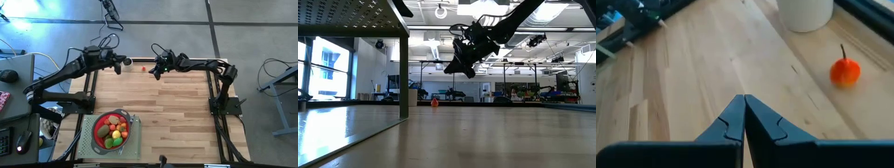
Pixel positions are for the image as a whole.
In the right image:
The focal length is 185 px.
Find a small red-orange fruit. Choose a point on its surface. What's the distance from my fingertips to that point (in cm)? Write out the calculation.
Where the fingertips would meet: pixel (746, 101), depth ≈ 10.9 cm
Small red-orange fruit: pixel (844, 72), depth ≈ 19.9 cm
Ahead = object depth - fingertip depth = 19.9 - 10.9 = 9.0 cm
Right of the fingertips ≈ 11.5 cm
Down from the fingertips ≈ -1.6 cm
Distance = √(ahead² + right² + down²) = √(9.0² + 11.5² + (-1.6)²) = 14.7 cm
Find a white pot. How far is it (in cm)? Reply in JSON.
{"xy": [805, 0], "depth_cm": 22.9}
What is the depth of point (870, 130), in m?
0.182
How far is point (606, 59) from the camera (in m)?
0.522
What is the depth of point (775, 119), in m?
0.073
